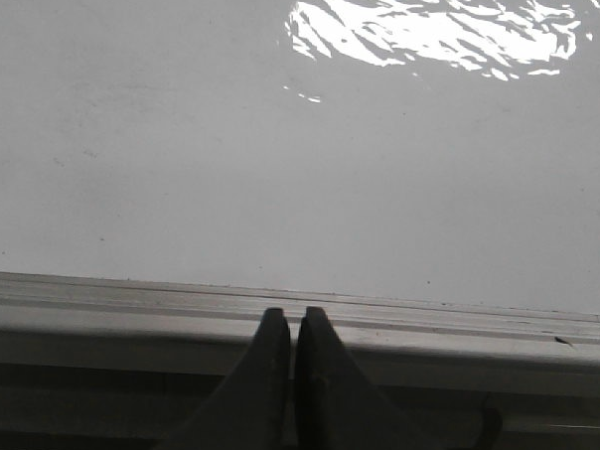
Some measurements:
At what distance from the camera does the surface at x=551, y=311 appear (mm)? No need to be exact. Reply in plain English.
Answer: About 194 mm.
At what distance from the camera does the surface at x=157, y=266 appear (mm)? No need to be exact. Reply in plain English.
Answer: Somewhere near 183 mm.
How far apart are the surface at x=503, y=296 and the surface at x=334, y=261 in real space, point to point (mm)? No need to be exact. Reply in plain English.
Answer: Around 67 mm.
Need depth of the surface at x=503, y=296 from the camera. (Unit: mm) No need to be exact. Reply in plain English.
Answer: About 193 mm.
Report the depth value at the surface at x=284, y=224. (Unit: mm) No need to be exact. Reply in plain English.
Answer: Maybe 188 mm.
